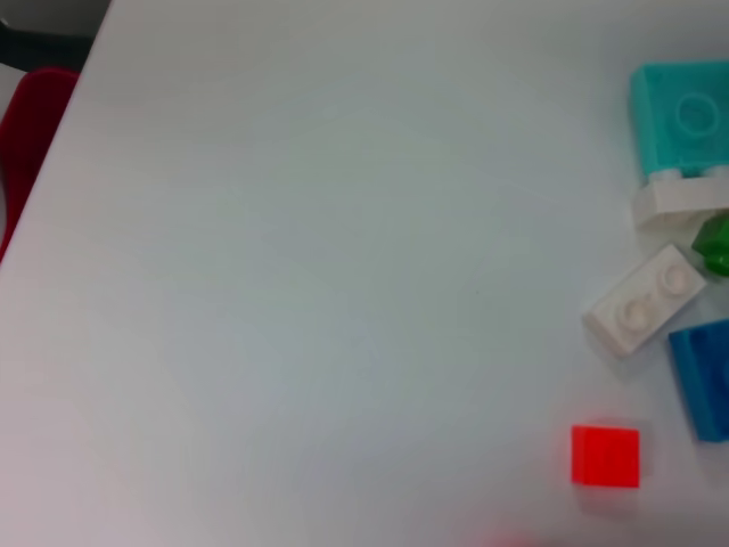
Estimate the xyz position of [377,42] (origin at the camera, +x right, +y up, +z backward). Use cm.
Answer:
(0.2, 7.4, -21.8)

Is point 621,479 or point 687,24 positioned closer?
point 621,479

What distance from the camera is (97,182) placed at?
0.20 m

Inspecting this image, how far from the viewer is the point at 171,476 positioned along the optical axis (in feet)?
0.62

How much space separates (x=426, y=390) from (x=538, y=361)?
0.03 metres

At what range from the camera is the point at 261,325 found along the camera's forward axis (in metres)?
0.20

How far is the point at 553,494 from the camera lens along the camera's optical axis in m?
0.20

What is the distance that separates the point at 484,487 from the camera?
194mm

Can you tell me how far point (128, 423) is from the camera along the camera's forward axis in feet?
0.63

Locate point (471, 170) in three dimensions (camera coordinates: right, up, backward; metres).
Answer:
(0.030, 0.033, -0.212)

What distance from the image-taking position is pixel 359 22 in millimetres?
219

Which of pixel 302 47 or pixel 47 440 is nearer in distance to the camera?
pixel 47 440

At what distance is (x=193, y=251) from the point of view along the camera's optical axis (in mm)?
202

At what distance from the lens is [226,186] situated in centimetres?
20.6

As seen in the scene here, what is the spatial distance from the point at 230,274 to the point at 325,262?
0.03 meters

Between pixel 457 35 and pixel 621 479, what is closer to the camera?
pixel 621 479

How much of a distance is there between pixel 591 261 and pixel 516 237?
0.02m

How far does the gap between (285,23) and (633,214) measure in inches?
4.82

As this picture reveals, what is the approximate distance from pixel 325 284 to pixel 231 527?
71 mm

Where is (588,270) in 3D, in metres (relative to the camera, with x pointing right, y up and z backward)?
(0.065, 0.002, -0.208)

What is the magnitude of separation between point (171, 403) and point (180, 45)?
109mm
